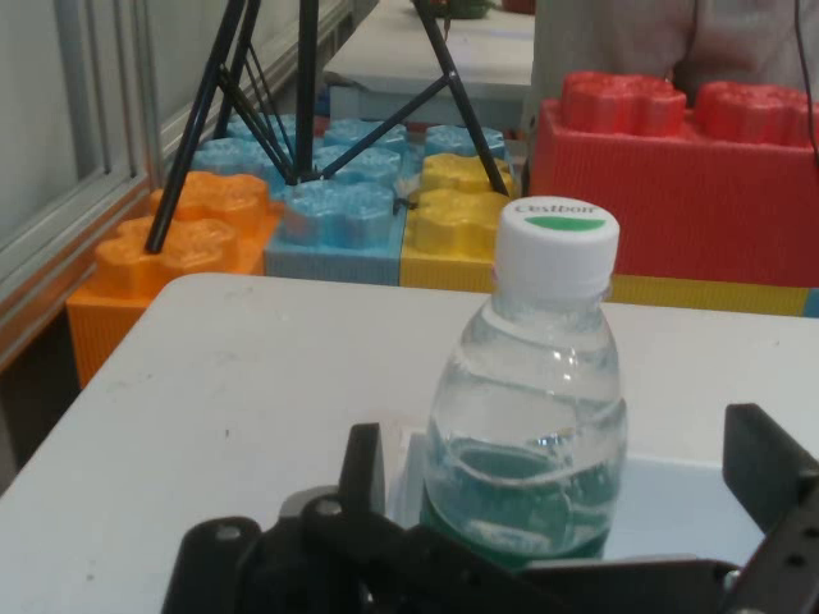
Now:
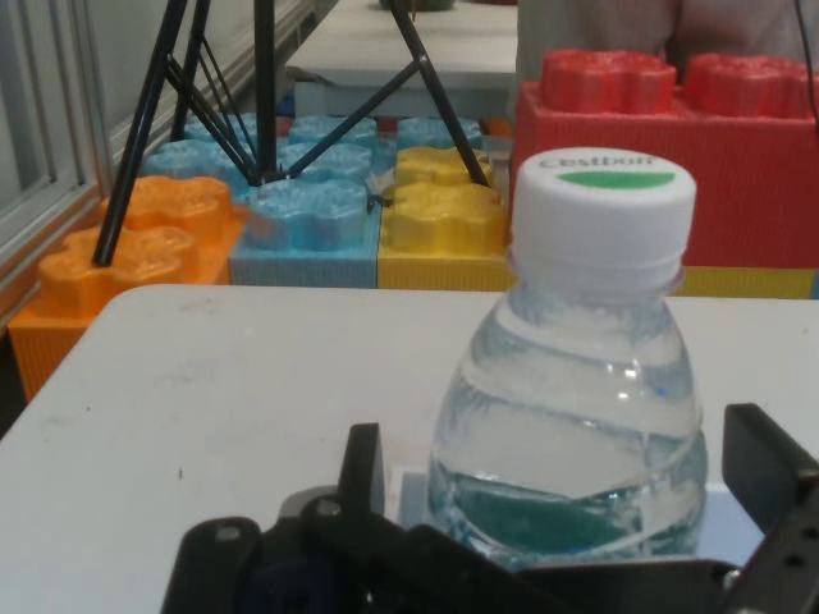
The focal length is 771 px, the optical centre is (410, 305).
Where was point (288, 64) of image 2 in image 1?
[326, 69]
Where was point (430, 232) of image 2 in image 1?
[450, 236]
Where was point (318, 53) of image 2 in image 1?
[354, 59]
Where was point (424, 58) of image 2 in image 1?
[453, 73]
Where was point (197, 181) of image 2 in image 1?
[238, 177]
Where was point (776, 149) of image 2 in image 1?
[776, 174]
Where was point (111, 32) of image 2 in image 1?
[164, 33]
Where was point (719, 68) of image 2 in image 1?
[727, 96]
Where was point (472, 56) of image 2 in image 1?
[501, 68]
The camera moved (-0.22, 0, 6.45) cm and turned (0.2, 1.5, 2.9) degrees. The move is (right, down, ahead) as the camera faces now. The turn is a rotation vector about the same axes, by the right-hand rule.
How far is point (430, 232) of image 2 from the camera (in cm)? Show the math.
Same point in image 1: (450, 236)
Lens distortion: small
Without the rotation = (450, 236) rotated by (-0.2, -1.5, -2.9) degrees = (426, 237)
Disparity in y = 237 - 232 = 5 px, too small to triangulate
Depth ≈ 79.0 cm
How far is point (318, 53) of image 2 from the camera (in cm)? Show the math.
Same point in image 1: (354, 59)
Lens distortion: small
Without the rotation = (354, 59) rotated by (-0.2, -1.5, -2.9) degrees = (321, 65)
Disparity in y = 65 - 53 = 12 px
Pixels from centre = 65 - 305 = -240 px
Depth = (focal length * move down - pixels from centre * move ahead) / disparity = (771 * 0 - (-240) * 6.45) / 12 = (0 - (-1548)) / 12 = 1548 / 12 = 129.0 cm
